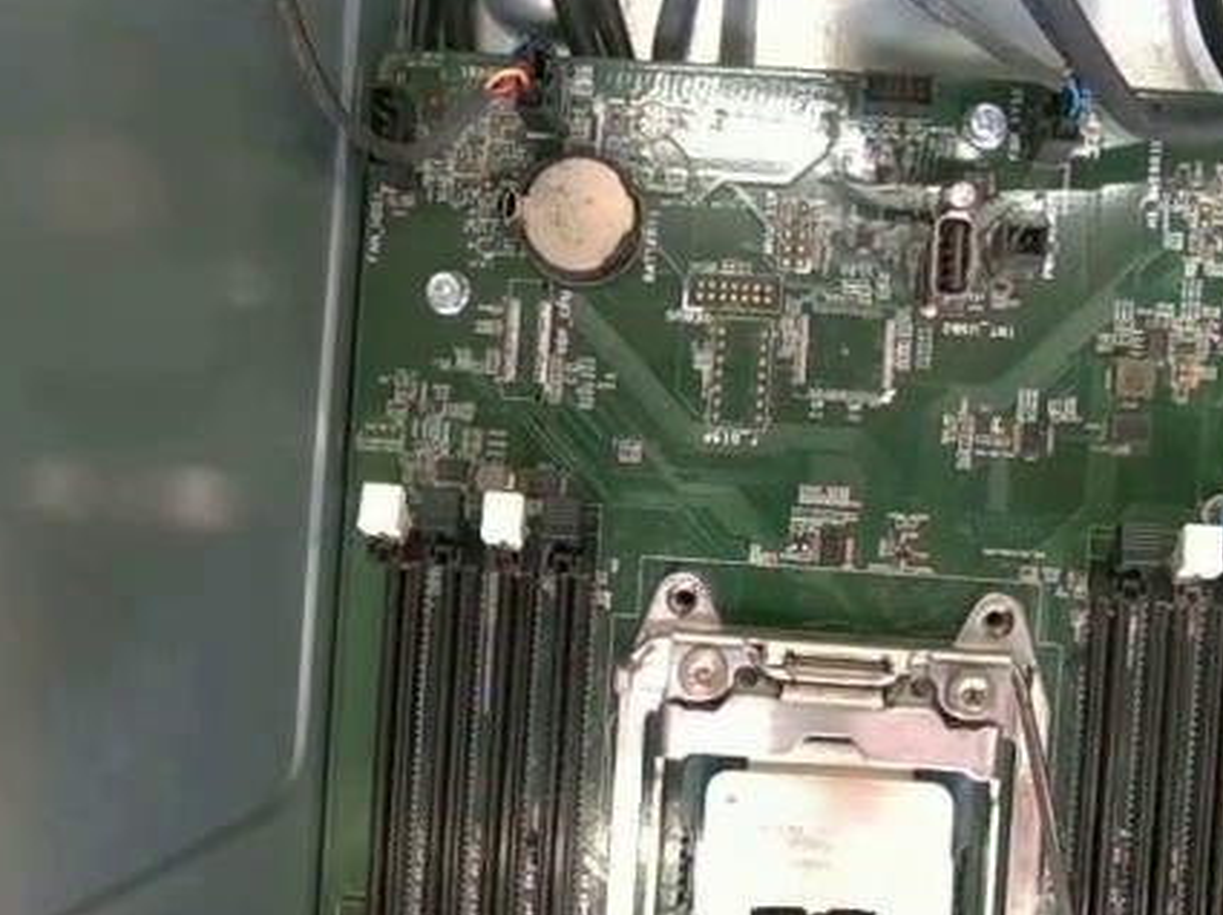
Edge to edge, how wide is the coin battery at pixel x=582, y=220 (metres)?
0.022
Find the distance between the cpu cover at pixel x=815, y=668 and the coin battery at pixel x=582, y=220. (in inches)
3.5
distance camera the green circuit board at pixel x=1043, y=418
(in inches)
8.0
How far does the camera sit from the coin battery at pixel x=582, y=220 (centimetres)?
19.9
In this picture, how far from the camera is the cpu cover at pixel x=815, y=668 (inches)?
7.8
